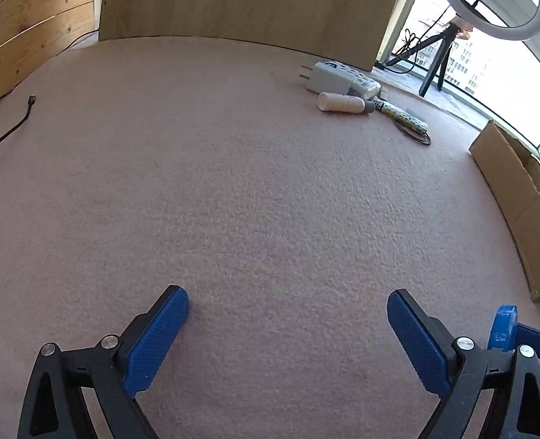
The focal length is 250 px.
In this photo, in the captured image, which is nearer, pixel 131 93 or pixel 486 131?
pixel 131 93

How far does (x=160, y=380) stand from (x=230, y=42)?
44.4 centimetres

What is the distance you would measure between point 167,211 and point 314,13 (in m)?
0.407

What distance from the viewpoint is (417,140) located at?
25.5 cm

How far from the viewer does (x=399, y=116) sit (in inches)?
10.51

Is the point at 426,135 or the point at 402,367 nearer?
the point at 402,367

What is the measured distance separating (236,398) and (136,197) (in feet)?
0.412

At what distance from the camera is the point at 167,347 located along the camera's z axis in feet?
0.288

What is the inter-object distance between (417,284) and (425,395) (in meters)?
0.074

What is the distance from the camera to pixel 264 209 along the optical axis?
0.155 metres

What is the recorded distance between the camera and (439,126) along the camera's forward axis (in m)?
0.312

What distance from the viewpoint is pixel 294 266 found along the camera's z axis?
13.6 centimetres

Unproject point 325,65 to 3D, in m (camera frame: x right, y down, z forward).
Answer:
(0.062, -0.178, 0.249)

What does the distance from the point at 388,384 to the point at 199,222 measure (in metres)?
0.139

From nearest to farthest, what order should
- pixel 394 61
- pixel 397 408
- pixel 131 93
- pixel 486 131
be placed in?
1. pixel 397 408
2. pixel 131 93
3. pixel 486 131
4. pixel 394 61

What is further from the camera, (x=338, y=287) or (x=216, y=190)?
(x=216, y=190)

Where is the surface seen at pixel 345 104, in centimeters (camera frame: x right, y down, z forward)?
(7.9, -12.2, 24.0)

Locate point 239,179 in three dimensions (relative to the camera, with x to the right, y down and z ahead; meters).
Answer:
(-0.020, -0.027, 0.166)

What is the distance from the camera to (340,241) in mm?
151

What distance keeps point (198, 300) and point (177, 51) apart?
1.150ft

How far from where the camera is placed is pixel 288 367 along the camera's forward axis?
10.4 cm

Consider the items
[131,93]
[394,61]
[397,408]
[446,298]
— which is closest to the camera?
[397,408]

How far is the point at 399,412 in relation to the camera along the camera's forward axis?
92 mm
